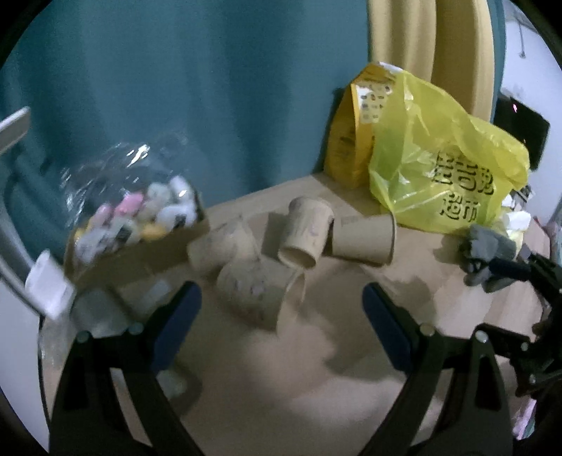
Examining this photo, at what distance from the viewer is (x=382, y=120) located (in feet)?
0.961

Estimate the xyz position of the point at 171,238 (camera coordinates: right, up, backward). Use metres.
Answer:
(-0.142, -0.010, -0.262)

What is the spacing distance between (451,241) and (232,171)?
0.440 metres

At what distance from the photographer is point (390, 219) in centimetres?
25.2

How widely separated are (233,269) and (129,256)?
15.2 centimetres

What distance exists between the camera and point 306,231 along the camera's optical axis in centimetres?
26.6

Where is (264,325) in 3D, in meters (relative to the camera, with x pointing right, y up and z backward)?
(-0.015, -0.095, -0.202)

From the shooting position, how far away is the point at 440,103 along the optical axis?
0.669ft

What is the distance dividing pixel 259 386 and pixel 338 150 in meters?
0.416

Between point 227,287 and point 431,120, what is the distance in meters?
0.362

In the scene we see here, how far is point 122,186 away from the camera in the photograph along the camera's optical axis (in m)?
0.239

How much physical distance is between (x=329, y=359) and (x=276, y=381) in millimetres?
61

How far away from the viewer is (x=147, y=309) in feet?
0.772

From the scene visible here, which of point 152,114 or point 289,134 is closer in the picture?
point 152,114

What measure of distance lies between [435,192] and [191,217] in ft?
1.294

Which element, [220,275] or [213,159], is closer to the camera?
[220,275]

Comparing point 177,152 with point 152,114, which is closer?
point 152,114

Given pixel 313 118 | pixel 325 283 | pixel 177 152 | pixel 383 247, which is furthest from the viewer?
pixel 313 118

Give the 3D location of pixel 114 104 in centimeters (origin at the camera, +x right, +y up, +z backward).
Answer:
(-23.3, 17.9, -19.8)

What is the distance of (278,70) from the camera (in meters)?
0.274

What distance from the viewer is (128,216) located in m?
0.239

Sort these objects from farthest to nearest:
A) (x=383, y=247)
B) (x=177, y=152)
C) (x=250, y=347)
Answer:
(x=177, y=152) → (x=383, y=247) → (x=250, y=347)

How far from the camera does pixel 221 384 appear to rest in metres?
0.180
